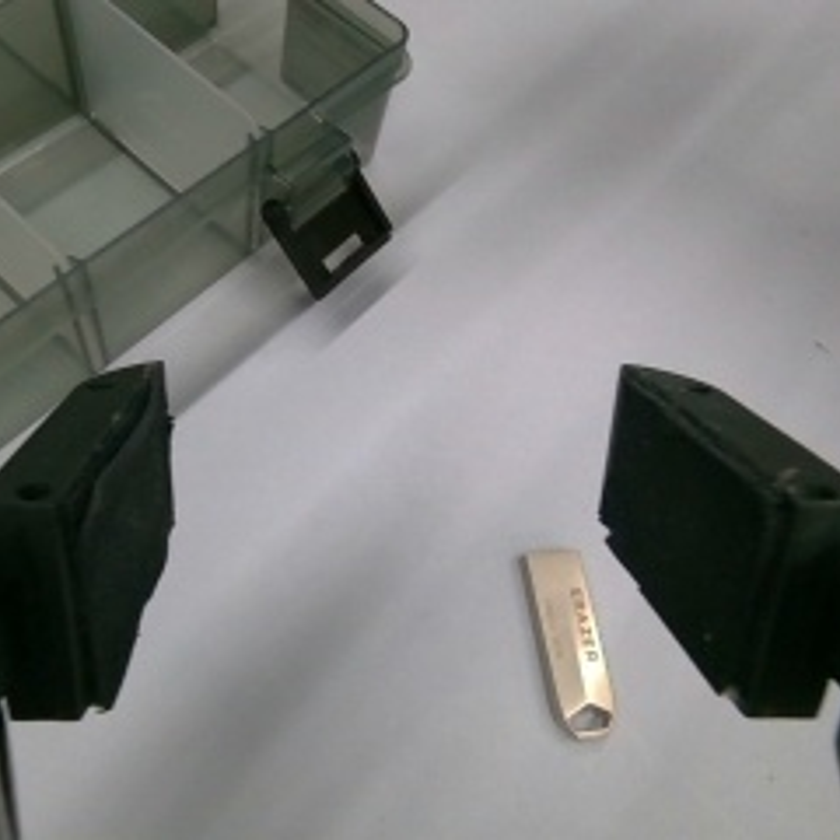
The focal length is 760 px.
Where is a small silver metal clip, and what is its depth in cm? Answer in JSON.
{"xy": [575, 677], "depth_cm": 15.4}
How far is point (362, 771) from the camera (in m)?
0.15
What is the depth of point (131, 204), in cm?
19.2
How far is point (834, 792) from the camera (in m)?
0.16
